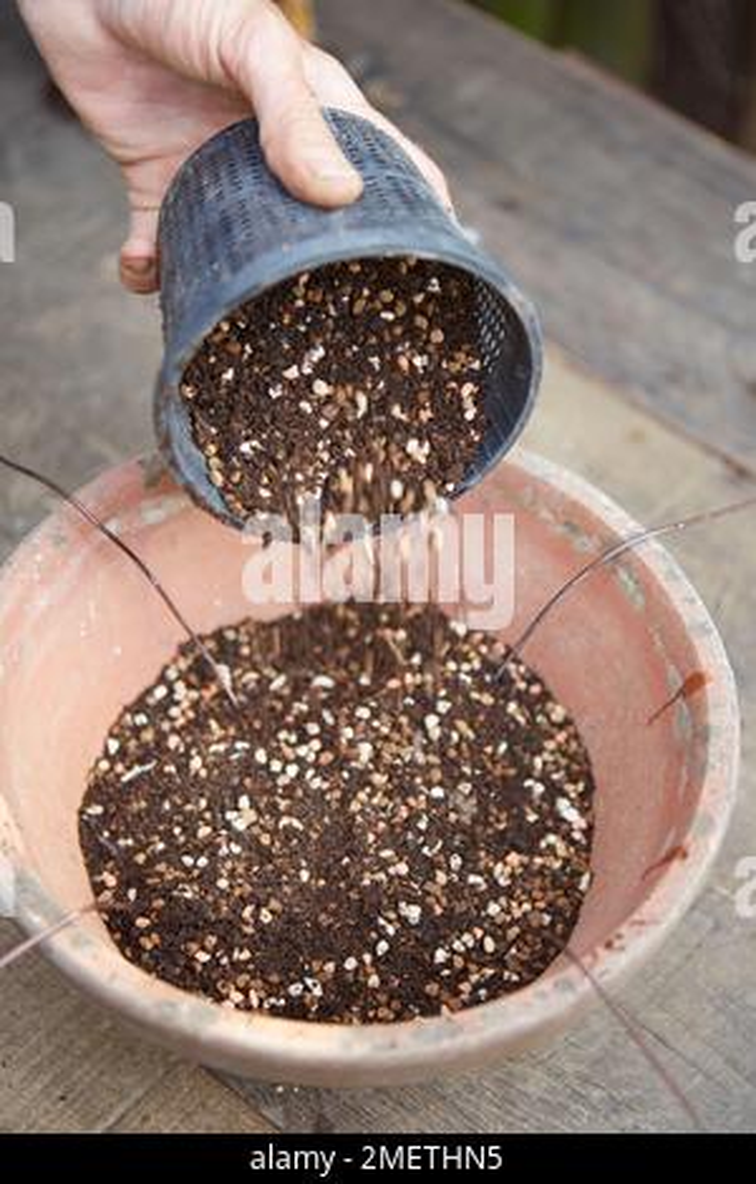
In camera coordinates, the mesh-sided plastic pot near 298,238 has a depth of 26in.
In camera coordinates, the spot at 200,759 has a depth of 31in.
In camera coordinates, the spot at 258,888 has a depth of 30in.
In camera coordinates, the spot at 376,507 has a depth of 29in.
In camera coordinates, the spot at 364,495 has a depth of 29in.
